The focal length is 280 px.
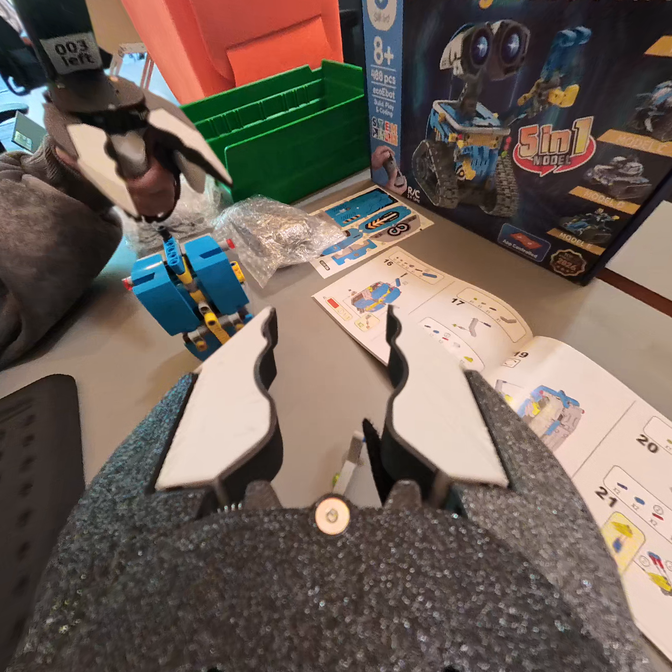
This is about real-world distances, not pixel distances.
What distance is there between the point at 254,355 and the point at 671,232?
47.2 centimetres

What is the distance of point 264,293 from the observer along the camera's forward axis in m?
0.332

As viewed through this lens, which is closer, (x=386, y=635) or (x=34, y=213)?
(x=386, y=635)

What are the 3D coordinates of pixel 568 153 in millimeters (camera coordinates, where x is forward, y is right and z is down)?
(228, 188, -148)

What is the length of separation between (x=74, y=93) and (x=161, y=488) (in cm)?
35.6

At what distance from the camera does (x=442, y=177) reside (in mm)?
338

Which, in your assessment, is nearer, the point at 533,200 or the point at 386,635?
the point at 386,635

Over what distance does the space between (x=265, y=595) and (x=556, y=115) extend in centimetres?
33.0

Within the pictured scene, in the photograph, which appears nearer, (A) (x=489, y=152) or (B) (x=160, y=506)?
(B) (x=160, y=506)

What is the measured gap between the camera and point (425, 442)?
6.9cm

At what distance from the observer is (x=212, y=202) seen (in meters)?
0.398

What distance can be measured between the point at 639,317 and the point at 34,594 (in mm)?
506

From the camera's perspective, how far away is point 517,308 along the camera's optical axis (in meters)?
0.281

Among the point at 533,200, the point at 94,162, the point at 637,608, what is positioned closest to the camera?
the point at 637,608

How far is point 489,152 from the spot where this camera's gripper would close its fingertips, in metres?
0.256

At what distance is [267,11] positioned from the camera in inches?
17.07

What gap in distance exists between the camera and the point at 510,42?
0.705 feet

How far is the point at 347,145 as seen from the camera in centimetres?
42.1

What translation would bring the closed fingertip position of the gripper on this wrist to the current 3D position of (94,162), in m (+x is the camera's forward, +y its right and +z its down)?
(0.070, -0.190, -0.122)

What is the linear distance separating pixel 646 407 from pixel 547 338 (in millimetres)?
77

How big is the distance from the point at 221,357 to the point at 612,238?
323 millimetres

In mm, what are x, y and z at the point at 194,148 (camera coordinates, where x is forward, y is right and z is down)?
(254, -128, -169)

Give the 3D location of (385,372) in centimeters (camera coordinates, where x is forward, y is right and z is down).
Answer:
(25.7, 4.5, 3.4)

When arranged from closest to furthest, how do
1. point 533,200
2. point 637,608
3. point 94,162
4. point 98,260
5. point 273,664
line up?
point 273,664 → point 637,608 → point 94,162 → point 533,200 → point 98,260

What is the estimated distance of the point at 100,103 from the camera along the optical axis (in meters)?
0.246

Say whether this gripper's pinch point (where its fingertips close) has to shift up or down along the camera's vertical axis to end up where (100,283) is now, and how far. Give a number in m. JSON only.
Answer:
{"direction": "up", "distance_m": 0.055}

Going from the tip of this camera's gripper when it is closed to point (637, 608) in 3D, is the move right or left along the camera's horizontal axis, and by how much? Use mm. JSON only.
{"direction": "right", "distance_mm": 167}
